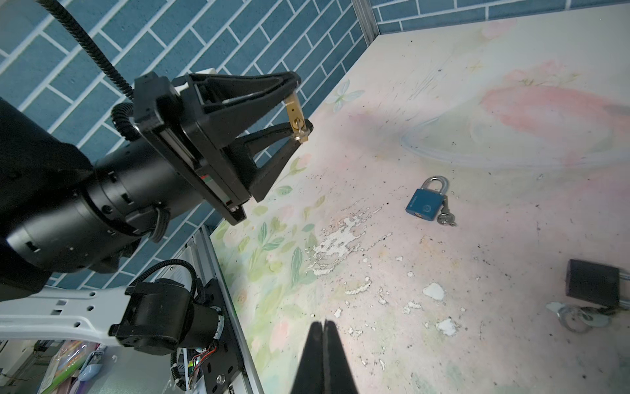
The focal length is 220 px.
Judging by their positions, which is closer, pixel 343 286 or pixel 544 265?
pixel 544 265

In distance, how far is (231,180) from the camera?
0.16m

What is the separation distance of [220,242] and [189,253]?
0.12 m

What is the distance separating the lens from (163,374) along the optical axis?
1.404ft

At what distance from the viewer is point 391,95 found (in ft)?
1.55

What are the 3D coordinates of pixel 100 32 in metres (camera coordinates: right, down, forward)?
(-0.389, -0.287, 0.393)

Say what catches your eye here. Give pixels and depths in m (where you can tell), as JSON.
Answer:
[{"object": "small key", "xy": [301, 133], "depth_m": 0.180}, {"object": "blue padlock", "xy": [423, 203], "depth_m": 0.304}, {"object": "black padlock", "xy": [593, 282]}, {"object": "brass padlock", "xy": [296, 112], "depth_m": 0.170}]

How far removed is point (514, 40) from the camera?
0.37 metres

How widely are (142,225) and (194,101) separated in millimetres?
87

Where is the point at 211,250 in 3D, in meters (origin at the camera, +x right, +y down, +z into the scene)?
(-0.271, 0.103, 0.550)

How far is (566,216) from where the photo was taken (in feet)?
0.75

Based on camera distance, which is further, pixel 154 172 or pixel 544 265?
pixel 544 265

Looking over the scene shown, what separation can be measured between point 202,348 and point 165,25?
1.867 ft

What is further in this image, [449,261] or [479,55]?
[479,55]

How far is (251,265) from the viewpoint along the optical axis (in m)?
0.45

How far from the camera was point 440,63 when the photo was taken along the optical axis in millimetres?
440

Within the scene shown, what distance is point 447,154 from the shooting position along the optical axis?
337 mm

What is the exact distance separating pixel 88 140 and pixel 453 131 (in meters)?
0.68
